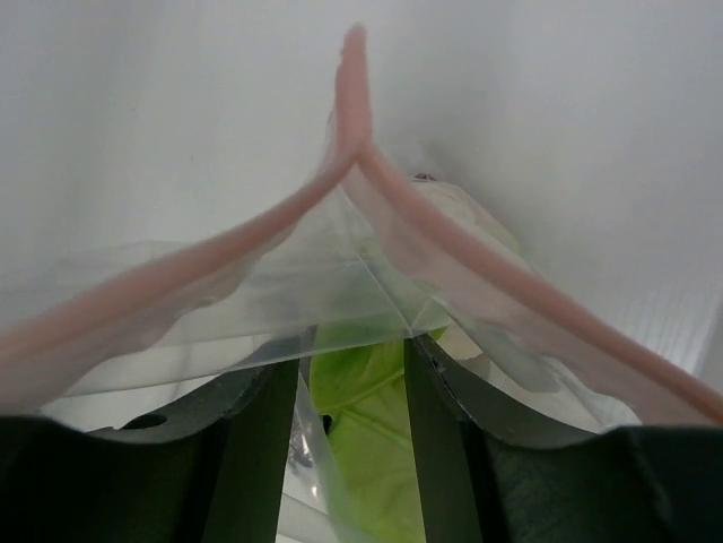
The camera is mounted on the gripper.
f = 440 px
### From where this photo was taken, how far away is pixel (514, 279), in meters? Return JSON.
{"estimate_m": 0.267}

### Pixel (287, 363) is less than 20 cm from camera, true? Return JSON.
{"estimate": true}

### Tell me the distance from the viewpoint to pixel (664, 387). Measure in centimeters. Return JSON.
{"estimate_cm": 24.1}

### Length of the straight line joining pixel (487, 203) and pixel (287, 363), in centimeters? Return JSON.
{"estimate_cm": 20.0}

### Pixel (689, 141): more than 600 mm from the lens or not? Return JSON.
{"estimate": false}

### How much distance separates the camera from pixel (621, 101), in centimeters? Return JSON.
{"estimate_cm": 25.3}

